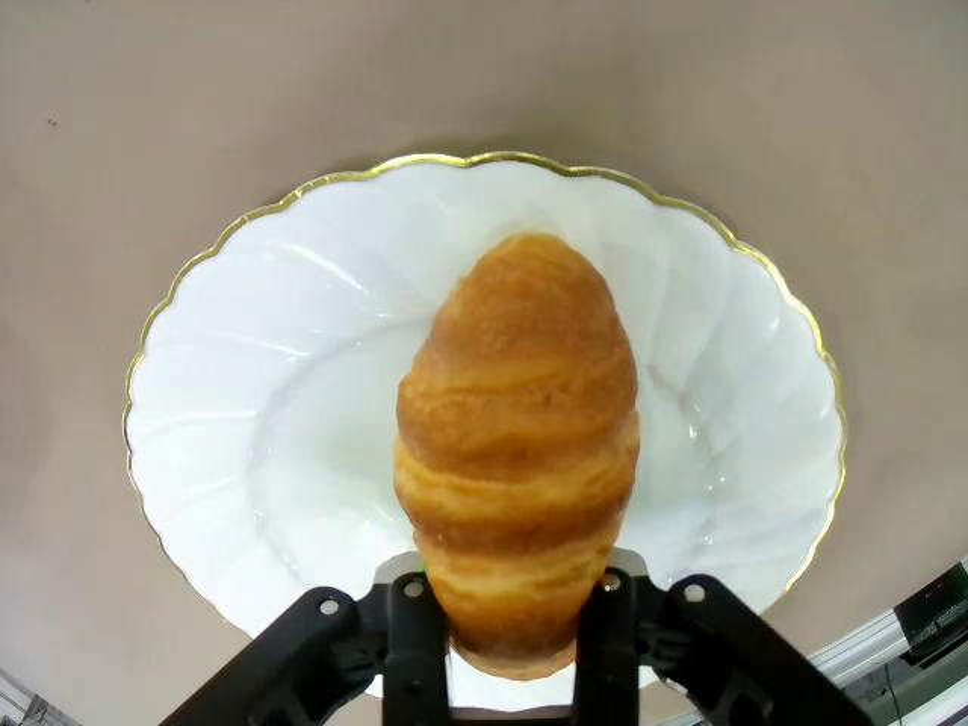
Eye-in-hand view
the bread broader than 91 millimeters
Write 1 for yes and 0 for no. 0
how far is the plate at (274, 394) from the bread at (518, 439) in real life
Tell me briefly. Best guess: 73 millimeters.
Find the distance between the bread and the camera. Tell me briefly. Roughly 92 millimeters from the viewpoint.
From this vantage point, how far off is the plate? Tell me briefly. Roughly 134 millimeters.
